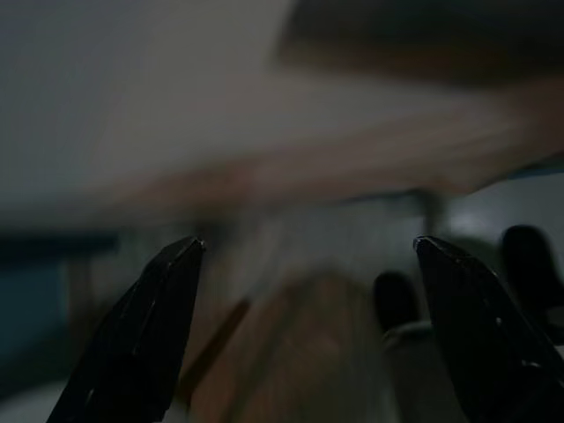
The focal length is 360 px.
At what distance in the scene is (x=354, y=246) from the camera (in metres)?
0.810

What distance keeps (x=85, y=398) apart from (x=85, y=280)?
1.045m

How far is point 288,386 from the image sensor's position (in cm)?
83.7

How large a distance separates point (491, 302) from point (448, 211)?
72.5cm

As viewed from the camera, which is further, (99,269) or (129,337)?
(99,269)

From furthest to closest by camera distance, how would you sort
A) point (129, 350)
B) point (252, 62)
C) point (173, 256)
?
1. point (252, 62)
2. point (173, 256)
3. point (129, 350)

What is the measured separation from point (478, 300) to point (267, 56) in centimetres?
19.6

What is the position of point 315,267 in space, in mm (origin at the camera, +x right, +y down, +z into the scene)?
(71, 134, 836)

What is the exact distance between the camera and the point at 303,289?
844 mm

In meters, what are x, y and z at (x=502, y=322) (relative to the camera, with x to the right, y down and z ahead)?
(0.043, 0.022, 0.070)

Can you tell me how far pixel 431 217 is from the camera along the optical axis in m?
0.744

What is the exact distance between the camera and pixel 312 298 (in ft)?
2.747

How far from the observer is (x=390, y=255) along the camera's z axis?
778 millimetres

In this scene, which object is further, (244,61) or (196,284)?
(244,61)

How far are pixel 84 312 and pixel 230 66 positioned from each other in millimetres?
955

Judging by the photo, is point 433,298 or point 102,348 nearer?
point 102,348

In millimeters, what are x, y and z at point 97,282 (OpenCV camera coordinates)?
(-503, 194, 955)

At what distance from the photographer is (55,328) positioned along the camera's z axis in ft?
2.973

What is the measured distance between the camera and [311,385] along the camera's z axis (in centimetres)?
82.9

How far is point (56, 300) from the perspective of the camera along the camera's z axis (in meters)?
0.926

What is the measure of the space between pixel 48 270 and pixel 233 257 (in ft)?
1.605

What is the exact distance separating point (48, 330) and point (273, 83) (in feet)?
3.189

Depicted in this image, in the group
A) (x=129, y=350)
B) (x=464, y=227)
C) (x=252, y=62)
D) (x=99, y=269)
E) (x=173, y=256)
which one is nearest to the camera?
(x=129, y=350)
